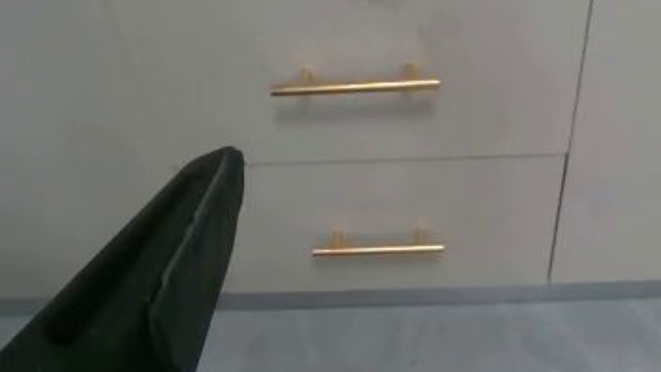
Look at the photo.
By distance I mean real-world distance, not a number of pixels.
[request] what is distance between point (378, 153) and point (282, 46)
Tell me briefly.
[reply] Going straight from point (378, 153) to point (282, 46) covers 6.3 inches.
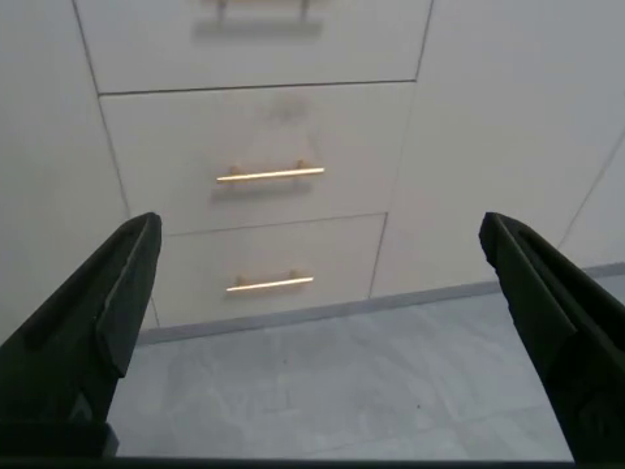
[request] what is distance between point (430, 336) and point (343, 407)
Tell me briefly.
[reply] Going straight from point (430, 336) to point (343, 407) covers 10.0 inches.
